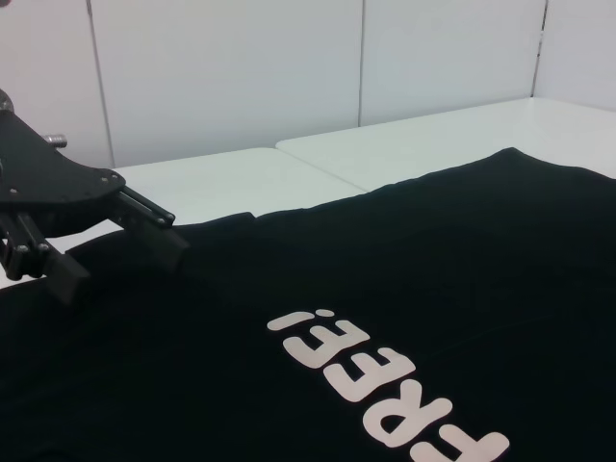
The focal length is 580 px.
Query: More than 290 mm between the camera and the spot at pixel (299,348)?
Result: Yes.
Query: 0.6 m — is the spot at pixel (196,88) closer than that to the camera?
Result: No.
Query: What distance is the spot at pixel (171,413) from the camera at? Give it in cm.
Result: 32.8 cm.
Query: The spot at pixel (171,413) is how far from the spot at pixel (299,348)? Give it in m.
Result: 0.093 m.
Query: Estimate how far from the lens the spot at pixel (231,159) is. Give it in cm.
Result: 80.2 cm.
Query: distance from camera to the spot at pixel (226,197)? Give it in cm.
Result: 66.2 cm.
